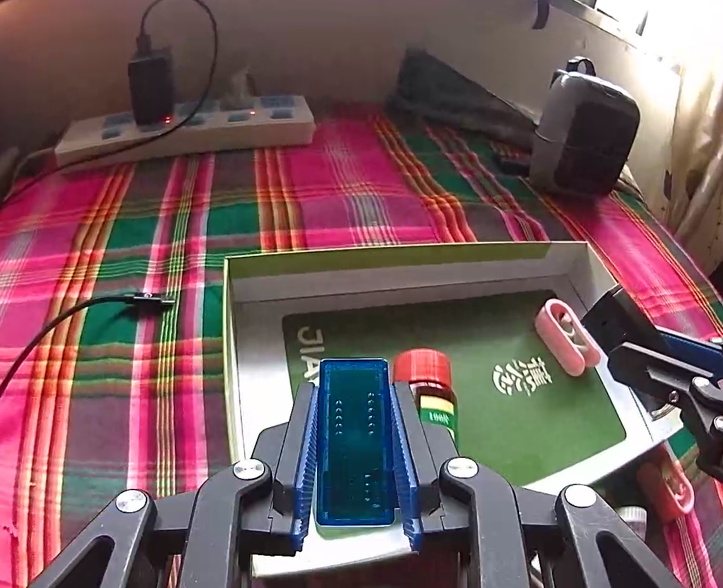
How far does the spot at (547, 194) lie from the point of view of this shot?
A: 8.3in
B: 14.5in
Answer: B
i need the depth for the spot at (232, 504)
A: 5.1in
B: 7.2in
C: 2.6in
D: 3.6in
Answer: C
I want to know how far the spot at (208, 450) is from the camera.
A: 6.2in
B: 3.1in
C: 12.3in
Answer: A
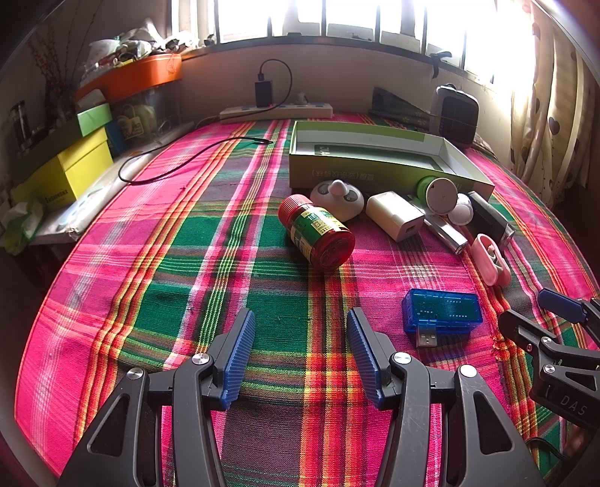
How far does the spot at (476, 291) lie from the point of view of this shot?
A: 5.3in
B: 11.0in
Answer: A
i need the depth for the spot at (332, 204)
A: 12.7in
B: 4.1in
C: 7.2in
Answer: C
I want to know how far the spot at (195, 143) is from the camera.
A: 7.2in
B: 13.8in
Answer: B
